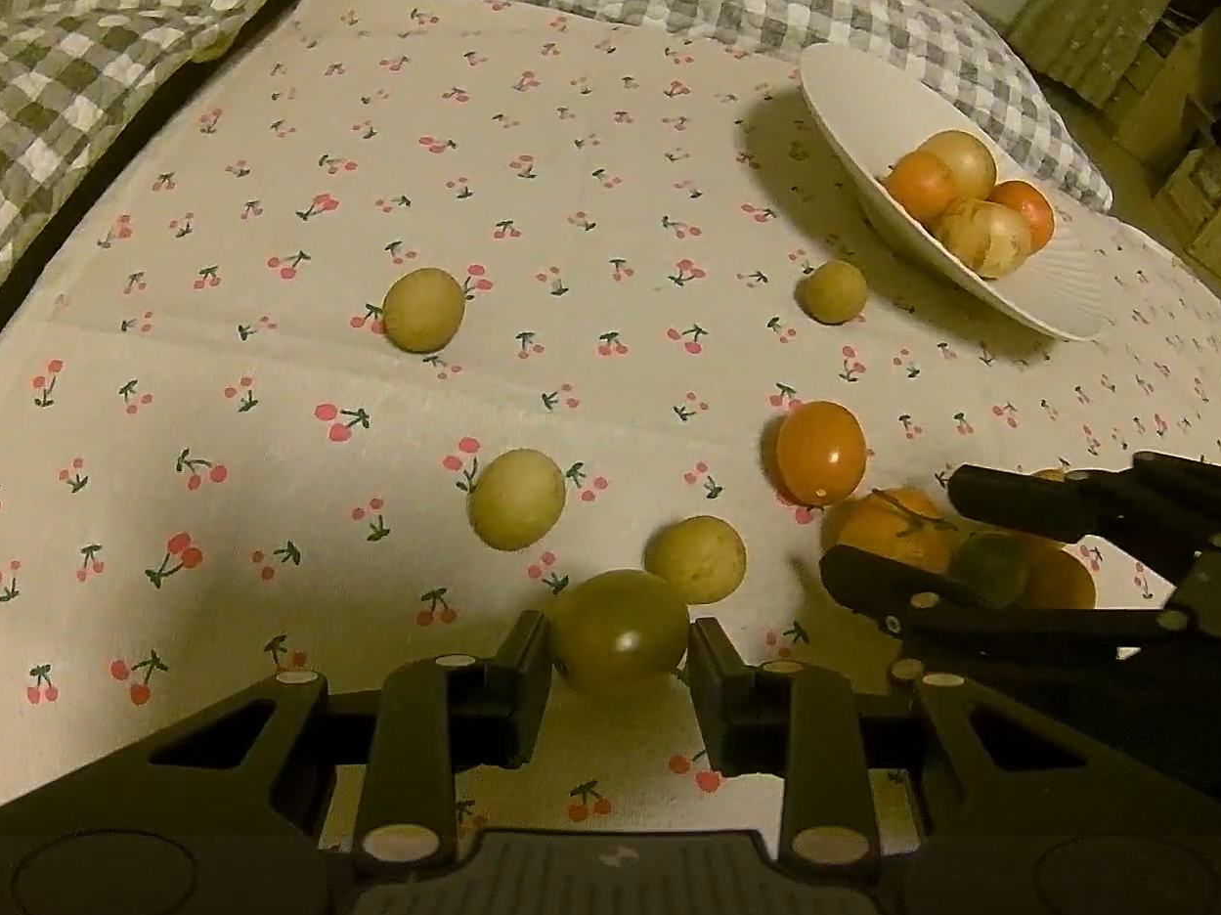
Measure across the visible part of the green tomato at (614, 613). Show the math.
Actual size ≈ 2.4 cm
Edges: (601, 574), (637, 682)
Size in the image = √((637 − 601)² + (682 − 574)²) = 114 px
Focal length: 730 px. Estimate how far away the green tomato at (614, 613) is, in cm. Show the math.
Depth = focal length × actual size / size in the image = 730 × 2.4 / 114 = 15.4 cm
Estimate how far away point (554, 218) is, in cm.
29.1
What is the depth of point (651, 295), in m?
0.281
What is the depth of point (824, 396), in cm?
27.6
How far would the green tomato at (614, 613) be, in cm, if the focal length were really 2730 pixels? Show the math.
Depth = focal length × actual size / size in the image = 2730 × 2.4 / 114 = 57.5 cm
